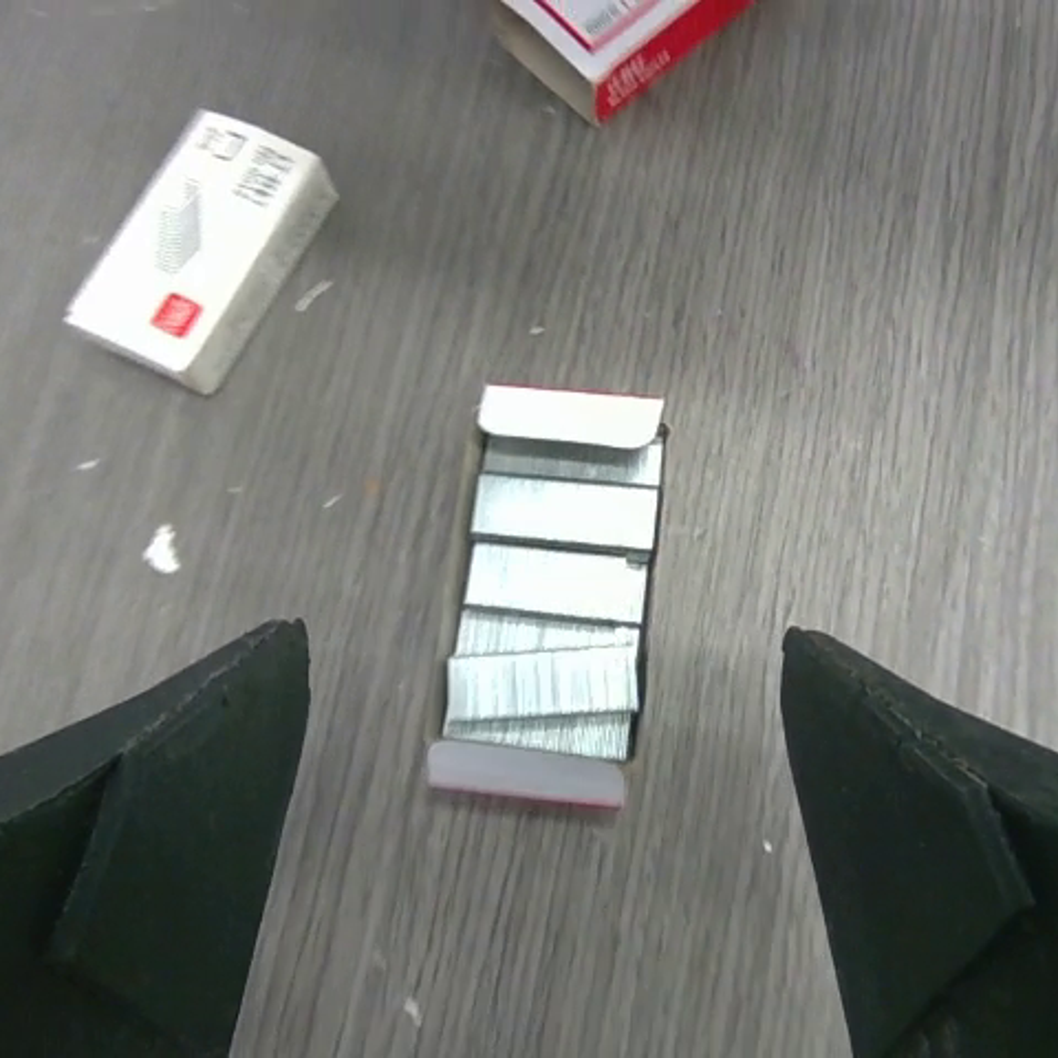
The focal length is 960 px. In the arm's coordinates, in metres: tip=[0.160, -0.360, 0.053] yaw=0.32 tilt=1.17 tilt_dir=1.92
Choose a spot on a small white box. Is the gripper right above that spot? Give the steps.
Small white box: at (173, 298)
Going straight down, the gripper lands at: (557, 676)
Gap right in the image ~ -0.079 m
Gap up in the image ~ 0.078 m
Image right, in the arm's axes = (cos(yaw), sin(yaw)) = (cos(0.32), sin(0.32)) = (0.949, 0.315)
Image up, in the arm's axes = (-sin(yaw), cos(yaw)) = (-0.315, 0.949)
Move = gap right * image right + gap up * image up = -0.079 * (0.949, 0.315) + 0.078 * (-0.315, 0.949) = (-0.100, 0.049) m
Goal = tip + move = (0.160, -0.360) + (-0.100, 0.049) = (0.060, -0.311) m
Distance to move = sqrt((-0.100)**2 + 0.049**2) = 0.111 m
Lined up (within 0.02 m)? 0.111 >= 0.02, so no
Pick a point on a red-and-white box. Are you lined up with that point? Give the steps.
Red-and-white box: at (596, 45)
Going straight down, the gripper lands at: (557, 676)
Gap right in the image ~ 0.009 m
Gap up in the image ~ 0.135 m
Image right, in the arm's axes = (cos(yaw), sin(yaw)) = (cos(0.32), sin(0.32)) = (0.949, 0.315)
Image up, in the arm's axes = (-sin(yaw), cos(yaw)) = (-0.315, 0.949)
Move = gap right * image right + gap up * image up = 0.009 * (0.949, 0.315) + 0.135 * (-0.315, 0.949) = (-0.034, 0.131) m
Goal = tip + move = (0.160, -0.360) + (-0.034, 0.131) = (0.126, -0.229) m
Distance to move = sqrt((-0.034)**2 + 0.131**2) = 0.135 m
Lined up (within 0.02 m)? 0.135 >= 0.02, so no
